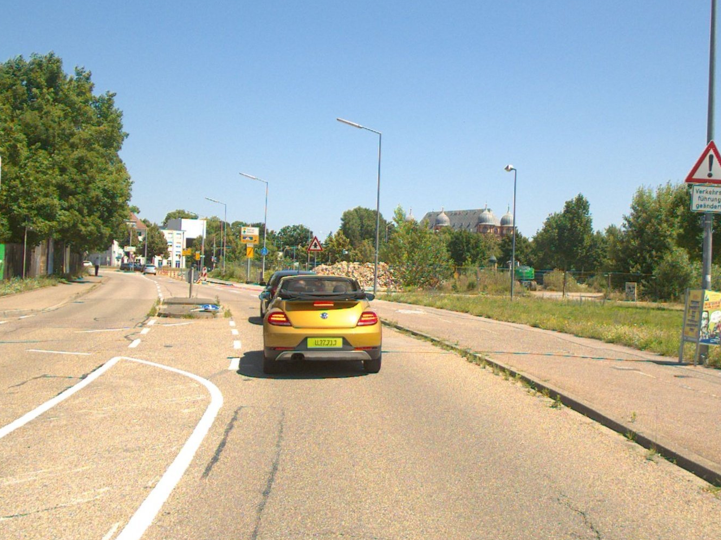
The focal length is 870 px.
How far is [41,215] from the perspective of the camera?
4170 centimetres

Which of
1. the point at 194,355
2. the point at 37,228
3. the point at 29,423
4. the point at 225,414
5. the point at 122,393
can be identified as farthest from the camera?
the point at 37,228

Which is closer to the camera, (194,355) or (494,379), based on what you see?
(494,379)

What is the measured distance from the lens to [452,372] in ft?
44.6

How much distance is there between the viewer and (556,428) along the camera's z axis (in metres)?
8.69

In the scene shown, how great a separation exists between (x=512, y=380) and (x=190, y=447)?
6.23m

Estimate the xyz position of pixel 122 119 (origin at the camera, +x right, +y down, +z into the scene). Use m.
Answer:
(-15.74, -9.47, 58.15)

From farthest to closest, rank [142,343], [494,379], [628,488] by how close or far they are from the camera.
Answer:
[142,343]
[494,379]
[628,488]

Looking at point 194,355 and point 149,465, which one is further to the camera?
point 194,355

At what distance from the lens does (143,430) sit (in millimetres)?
8477

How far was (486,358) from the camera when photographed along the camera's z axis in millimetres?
15106

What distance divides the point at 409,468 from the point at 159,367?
7811 mm

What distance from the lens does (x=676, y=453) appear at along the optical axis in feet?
24.1

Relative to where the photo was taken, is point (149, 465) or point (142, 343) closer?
point (149, 465)

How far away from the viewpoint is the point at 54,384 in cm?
1175

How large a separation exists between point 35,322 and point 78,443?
16120 millimetres

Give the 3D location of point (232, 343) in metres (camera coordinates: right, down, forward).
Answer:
(-2.62, 1.44, 17.90)

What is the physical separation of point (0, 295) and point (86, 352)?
57.2 ft

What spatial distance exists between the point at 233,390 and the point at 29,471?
4.81 metres

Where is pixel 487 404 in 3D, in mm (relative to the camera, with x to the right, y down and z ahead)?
(1509, 1522, 10330)

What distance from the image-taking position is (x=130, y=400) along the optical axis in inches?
412

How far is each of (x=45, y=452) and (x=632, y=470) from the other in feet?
15.9

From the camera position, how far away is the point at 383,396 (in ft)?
35.8
